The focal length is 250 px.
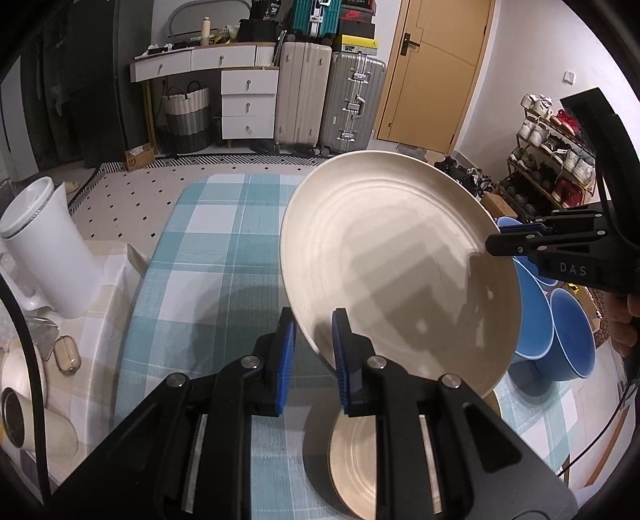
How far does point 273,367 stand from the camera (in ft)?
0.257

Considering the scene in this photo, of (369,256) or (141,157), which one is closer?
(369,256)

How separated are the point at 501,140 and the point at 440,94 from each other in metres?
0.835

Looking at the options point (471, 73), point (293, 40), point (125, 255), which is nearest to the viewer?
point (125, 255)

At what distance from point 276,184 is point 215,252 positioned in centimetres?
24.5

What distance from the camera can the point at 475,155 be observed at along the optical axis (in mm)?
2272

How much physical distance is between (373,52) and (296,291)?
6.890 ft

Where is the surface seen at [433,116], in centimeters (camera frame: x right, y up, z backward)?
(135.6, 152.4, -223.5)

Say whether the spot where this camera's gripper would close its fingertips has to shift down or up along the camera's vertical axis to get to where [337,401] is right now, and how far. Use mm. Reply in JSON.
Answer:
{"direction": "down", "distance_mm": 150}

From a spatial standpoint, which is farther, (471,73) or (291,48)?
(471,73)

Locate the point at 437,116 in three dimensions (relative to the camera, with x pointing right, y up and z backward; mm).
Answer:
(1411, 1534, -2233)

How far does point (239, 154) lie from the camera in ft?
5.944

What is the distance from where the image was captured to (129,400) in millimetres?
201

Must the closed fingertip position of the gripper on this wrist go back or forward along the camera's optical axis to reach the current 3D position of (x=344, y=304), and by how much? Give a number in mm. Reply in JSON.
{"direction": "forward", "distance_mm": 34}

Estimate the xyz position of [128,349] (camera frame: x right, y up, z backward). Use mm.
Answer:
(-259, -137, -249)

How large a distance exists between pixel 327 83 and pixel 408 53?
1124 millimetres

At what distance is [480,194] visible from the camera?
1.905 metres

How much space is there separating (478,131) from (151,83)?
346.5 centimetres

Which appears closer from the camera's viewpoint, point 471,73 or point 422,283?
point 422,283

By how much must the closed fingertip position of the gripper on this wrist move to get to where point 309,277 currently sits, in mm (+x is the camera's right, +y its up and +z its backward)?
(-2, 18, -26)

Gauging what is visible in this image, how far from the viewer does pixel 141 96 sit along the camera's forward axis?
4.672 ft

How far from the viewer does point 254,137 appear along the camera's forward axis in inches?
69.87

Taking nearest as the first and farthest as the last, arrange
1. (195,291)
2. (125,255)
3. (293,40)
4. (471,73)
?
(195,291)
(125,255)
(293,40)
(471,73)

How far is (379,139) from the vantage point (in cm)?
247.1

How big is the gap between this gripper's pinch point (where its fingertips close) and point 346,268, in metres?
0.057

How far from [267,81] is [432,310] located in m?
1.835

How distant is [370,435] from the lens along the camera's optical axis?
22.0cm
